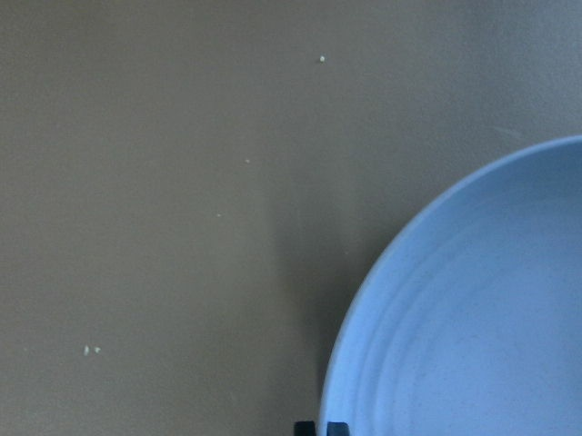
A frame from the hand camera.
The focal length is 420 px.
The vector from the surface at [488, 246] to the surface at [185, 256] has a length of 121 mm.
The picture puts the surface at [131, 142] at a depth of 160 mm.
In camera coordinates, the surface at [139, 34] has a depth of 159 mm.
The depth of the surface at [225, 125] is 163 mm.
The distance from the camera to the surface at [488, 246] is 171 mm.
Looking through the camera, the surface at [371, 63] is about 167 mm away.
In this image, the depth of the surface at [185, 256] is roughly 163 mm.
